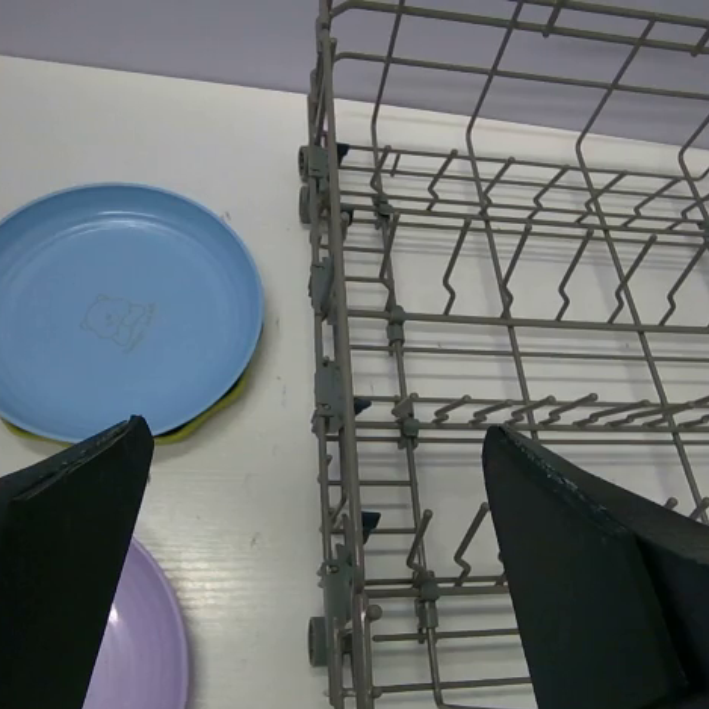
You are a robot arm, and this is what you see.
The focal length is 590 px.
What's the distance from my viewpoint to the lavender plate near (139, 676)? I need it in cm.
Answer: 32.9 centimetres.
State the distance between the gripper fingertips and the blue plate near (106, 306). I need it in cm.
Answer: 32.3 centimetres.
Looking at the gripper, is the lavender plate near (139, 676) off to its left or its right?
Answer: Left.
